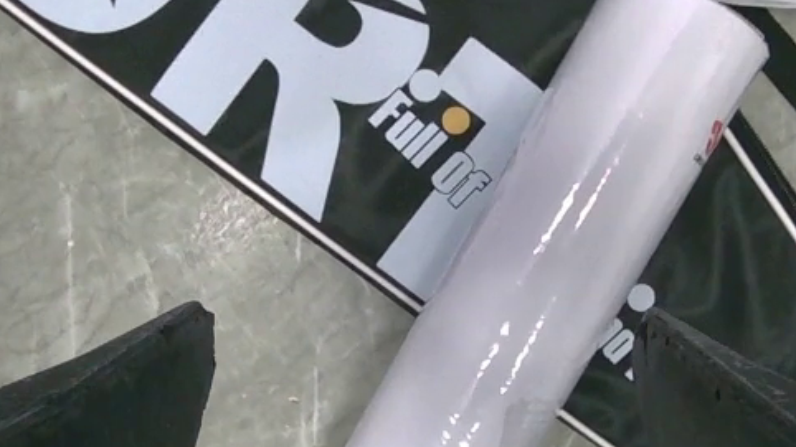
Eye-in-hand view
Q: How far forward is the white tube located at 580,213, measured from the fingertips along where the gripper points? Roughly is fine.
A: Moving straight along its axis, the tool tip reaches the level of the white tube located at 580,213 after 8cm.
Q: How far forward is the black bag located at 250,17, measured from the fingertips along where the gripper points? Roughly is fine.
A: Moving straight along its axis, the tool tip reaches the level of the black bag located at 250,17 after 17cm.
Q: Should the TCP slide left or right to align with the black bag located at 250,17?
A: For alignment with the black bag located at 250,17, the direction of travel is left.
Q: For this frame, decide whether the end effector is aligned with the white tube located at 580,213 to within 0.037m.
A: Nope
